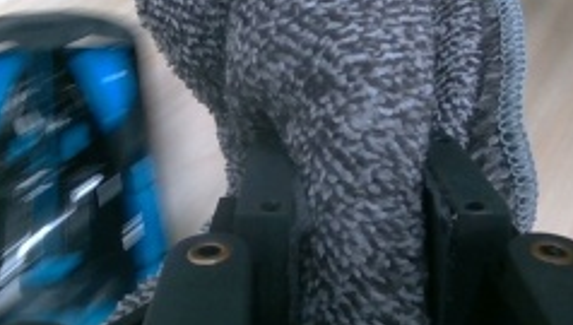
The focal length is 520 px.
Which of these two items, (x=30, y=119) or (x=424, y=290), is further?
(x=30, y=119)

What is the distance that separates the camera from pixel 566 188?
232 millimetres

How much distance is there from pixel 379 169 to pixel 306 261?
17 millimetres

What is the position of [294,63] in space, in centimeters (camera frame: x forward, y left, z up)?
(7.6, -0.1, 1.5)

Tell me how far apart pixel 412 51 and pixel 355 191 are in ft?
0.075

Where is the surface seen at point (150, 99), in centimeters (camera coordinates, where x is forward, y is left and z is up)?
(21.1, 5.4, 2.5)

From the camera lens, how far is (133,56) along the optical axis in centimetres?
18.6

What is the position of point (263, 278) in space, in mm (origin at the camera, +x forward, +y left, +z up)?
(71, 3, -15)

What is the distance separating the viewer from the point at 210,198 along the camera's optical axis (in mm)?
200

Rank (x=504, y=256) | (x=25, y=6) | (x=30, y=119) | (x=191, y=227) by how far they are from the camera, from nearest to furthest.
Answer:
1. (x=504, y=256)
2. (x=30, y=119)
3. (x=191, y=227)
4. (x=25, y=6)

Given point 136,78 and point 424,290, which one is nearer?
point 424,290

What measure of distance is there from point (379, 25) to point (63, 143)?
0.125 metres

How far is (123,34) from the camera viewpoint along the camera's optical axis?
187 mm

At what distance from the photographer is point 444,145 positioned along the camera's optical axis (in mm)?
84

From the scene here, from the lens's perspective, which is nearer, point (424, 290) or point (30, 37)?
point (424, 290)

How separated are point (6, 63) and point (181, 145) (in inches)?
2.62

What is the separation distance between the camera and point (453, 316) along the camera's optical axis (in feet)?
0.233

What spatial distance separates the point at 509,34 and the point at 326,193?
5.7cm

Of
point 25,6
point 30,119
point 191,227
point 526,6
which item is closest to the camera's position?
point 30,119

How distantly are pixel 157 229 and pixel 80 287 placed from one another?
0.091 feet

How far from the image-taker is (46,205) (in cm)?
15.8

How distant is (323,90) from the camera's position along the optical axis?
0.075 meters

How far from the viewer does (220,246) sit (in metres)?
0.069
